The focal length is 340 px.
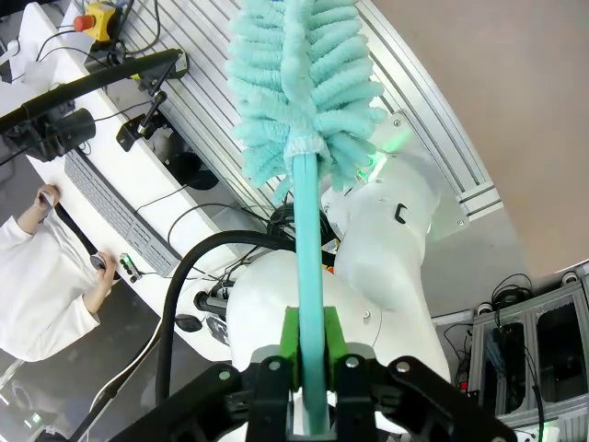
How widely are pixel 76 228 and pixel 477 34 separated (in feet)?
3.85

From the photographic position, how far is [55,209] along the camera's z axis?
0.95 meters

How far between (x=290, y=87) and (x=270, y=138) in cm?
2.2

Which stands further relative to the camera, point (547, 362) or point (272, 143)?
point (547, 362)

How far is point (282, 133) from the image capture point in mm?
128

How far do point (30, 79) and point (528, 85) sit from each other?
1028mm

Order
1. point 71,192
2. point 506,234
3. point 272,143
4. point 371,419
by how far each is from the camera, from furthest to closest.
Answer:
point 506,234 > point 71,192 > point 272,143 > point 371,419

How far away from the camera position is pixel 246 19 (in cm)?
13.0

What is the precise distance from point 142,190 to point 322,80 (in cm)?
67.8

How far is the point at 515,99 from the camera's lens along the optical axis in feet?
0.94

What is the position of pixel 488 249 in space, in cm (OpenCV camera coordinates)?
(86.1, 7.9, 124.3)

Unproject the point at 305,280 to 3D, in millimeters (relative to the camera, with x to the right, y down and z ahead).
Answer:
(7, 18, 121)

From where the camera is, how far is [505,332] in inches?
50.65

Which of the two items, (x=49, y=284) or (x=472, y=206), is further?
(x=49, y=284)

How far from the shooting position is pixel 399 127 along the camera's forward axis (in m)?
0.50

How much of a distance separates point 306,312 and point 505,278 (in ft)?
5.02

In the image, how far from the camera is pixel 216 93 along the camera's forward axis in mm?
584

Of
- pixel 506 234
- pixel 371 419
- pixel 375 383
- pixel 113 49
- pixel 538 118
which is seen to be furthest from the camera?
pixel 506 234

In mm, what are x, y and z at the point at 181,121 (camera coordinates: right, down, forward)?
(-219, -232, 669)

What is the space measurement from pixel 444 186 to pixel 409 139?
0.10 m

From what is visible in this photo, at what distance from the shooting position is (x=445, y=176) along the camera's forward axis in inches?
19.90

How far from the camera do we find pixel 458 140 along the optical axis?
0.46m

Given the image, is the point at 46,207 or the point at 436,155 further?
the point at 46,207
